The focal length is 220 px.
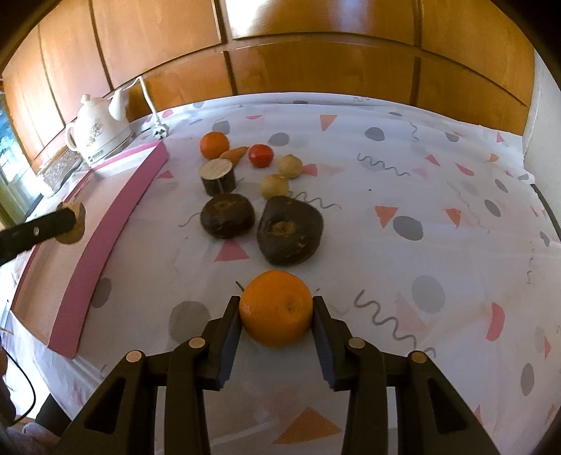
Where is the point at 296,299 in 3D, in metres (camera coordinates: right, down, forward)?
(0.010, 0.027, 0.103)

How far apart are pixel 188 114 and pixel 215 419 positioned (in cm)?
52.9

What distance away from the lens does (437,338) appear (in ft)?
0.334

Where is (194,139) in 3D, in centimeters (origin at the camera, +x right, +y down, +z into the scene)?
(-12.8, -16.6, 29.6)

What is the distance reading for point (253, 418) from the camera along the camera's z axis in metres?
0.087

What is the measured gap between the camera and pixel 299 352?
0.365 ft

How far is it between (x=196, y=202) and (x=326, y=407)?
20.5cm

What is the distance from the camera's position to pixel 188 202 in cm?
20.8

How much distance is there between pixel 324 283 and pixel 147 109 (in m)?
0.614

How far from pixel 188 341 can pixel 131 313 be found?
94 millimetres

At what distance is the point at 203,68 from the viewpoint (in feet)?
1.117

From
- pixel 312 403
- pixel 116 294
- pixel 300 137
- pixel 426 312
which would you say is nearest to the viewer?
pixel 312 403

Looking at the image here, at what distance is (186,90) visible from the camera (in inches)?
15.14

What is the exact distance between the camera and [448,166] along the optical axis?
0.699 feet

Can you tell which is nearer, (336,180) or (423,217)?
(423,217)

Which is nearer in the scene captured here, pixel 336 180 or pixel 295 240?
pixel 295 240

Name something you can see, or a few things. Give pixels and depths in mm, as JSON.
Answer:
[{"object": "small carrot", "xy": [234, 154], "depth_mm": 241}, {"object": "red tomato", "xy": [260, 154], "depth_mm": 224}, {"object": "orange", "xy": [276, 308], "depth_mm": 99}, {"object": "dark cut cylinder", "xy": [217, 176], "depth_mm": 193}, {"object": "wooden panel wall", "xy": [315, 63], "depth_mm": 307}]

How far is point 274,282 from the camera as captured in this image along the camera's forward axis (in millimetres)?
107
